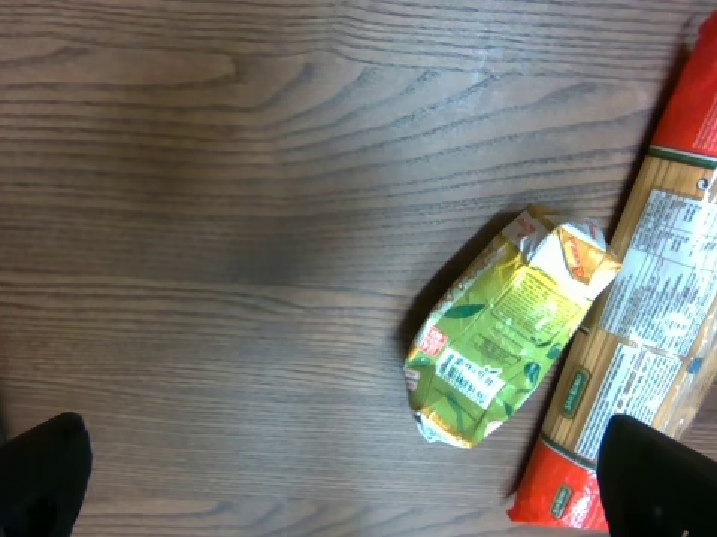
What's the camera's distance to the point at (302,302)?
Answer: Roughly 11.3in from the viewpoint.
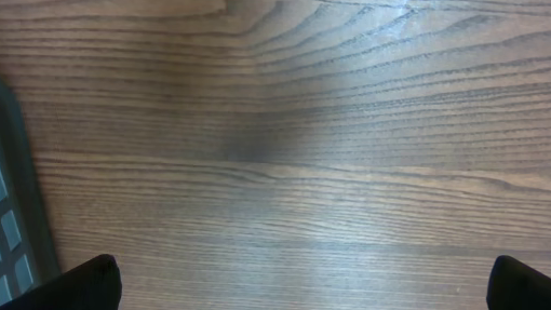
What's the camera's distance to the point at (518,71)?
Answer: Roughly 9.8in from the viewpoint.
